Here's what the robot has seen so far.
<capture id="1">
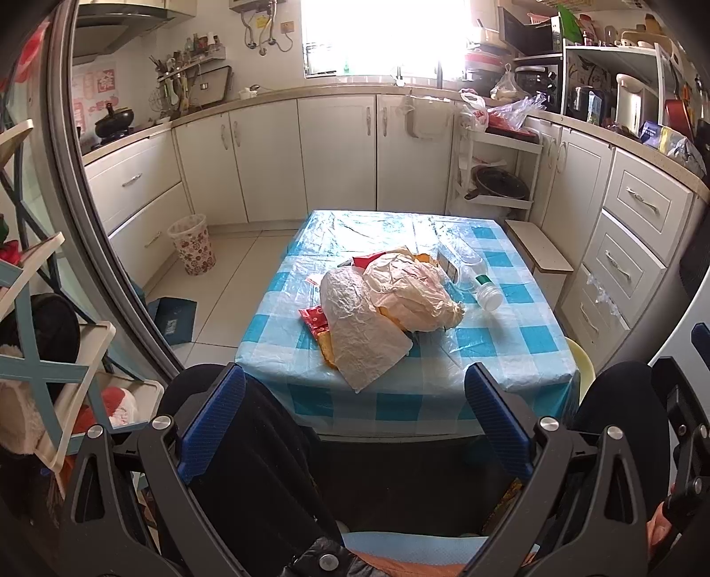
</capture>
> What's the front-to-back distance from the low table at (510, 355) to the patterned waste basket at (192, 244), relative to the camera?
Looks like 810 millimetres.
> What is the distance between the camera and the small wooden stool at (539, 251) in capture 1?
About 860 millimetres.
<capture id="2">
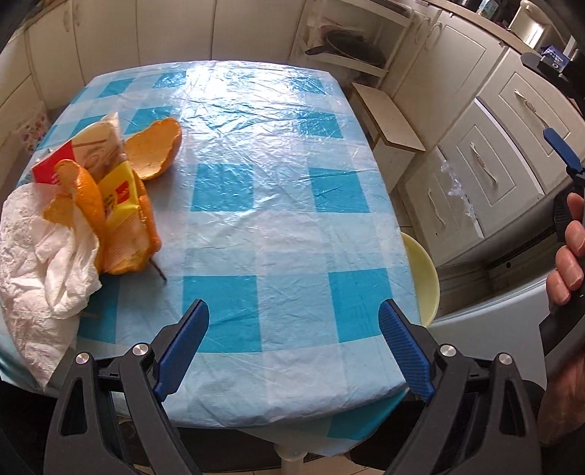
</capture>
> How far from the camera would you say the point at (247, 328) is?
Maybe 150 millimetres.
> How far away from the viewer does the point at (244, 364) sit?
I'd say 137 millimetres.
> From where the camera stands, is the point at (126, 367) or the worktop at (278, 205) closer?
Closer: the point at (126, 367)
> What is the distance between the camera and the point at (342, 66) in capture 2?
759 millimetres, roughly.
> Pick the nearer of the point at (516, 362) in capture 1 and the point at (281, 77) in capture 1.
That's the point at (516, 362) in capture 1.
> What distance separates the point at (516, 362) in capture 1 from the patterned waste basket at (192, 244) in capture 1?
Approximately 1329 millimetres.
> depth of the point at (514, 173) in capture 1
Around 1148 millimetres.
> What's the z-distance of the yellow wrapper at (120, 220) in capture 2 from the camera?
Looks like 131 millimetres.
